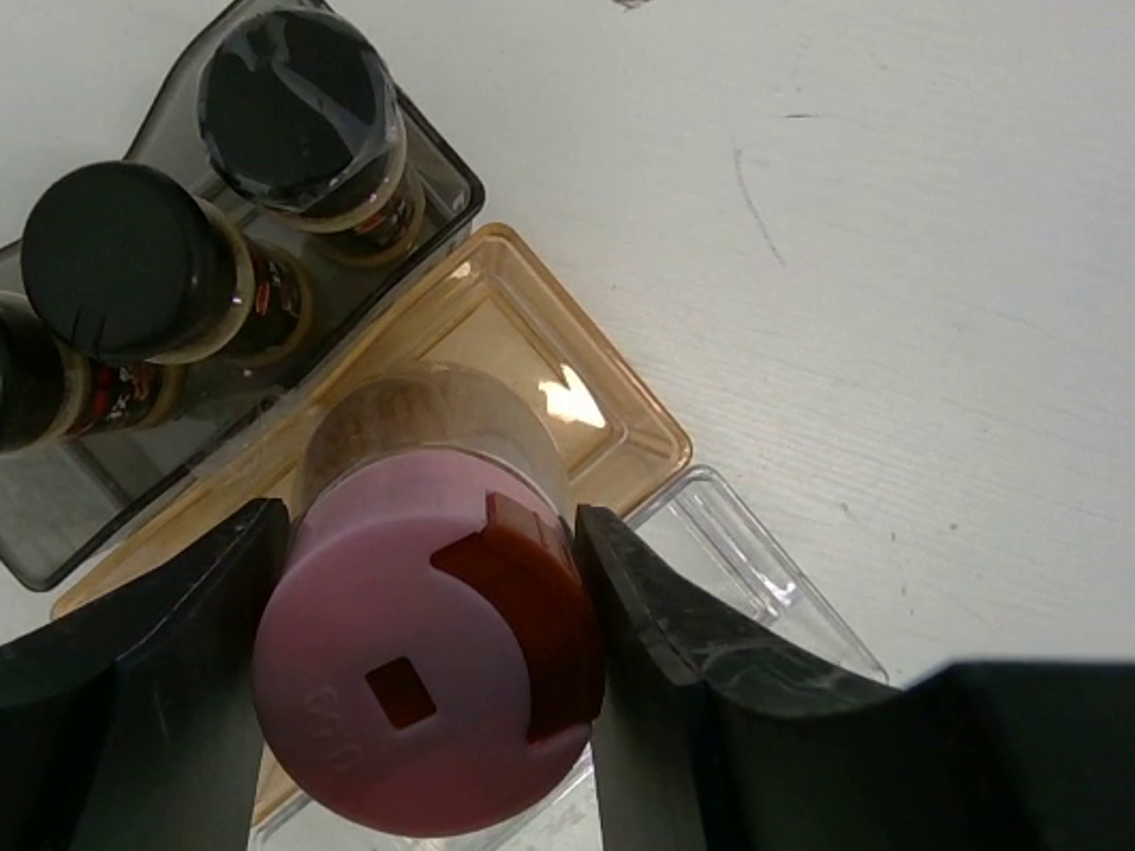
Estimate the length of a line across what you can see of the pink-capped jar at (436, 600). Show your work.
Actual size ~ 4.1 cm
Endpoints: (272, 600), (588, 600)
Size in pixels = 588 - 272 = 316 px
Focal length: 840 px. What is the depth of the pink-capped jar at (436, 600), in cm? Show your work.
Distance = focal length * actual size / size in pixels = 840 * 4.1 / 316 = 10.9 cm
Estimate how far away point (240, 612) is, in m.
0.115
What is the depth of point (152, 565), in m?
0.235
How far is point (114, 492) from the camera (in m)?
0.283
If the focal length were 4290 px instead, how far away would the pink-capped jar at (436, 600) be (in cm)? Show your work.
Distance = focal length * actual size / size in pixels = 4290 * 4.1 / 316 = 55.7 cm
